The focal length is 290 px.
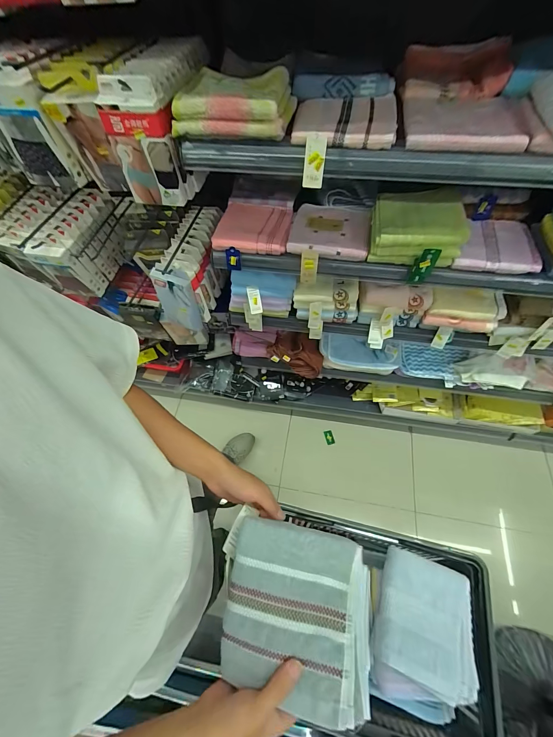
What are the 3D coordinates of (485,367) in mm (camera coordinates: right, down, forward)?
(760, -5, 1063)

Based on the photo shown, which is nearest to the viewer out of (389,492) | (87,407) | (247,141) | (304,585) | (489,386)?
(87,407)

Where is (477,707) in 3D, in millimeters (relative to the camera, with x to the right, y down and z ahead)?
(364, 613, 528)

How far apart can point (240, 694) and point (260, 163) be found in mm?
776

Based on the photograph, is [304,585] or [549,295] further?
[549,295]

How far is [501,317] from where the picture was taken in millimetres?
793

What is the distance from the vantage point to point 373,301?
33.09 inches

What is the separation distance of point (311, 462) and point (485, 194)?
1241 millimetres

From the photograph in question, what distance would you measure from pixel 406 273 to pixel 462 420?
3.041 feet

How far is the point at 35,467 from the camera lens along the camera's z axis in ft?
0.73

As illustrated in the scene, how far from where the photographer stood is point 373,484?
1.44 meters

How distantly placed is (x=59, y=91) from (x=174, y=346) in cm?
102.2

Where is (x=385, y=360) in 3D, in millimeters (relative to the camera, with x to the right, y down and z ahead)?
(414, -32, 1114)

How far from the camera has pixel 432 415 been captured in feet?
4.50

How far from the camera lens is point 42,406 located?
0.806ft

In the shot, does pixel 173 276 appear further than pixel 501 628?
No

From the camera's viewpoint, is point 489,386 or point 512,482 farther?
point 512,482

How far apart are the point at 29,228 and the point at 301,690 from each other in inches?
47.03

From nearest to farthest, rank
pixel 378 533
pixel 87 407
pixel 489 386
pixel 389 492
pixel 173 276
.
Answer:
pixel 87 407
pixel 378 533
pixel 173 276
pixel 489 386
pixel 389 492

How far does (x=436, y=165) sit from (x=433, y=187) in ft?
0.74

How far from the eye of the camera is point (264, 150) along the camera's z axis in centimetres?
52.2

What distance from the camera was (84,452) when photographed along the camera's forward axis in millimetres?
279

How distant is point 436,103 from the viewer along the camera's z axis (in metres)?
0.55
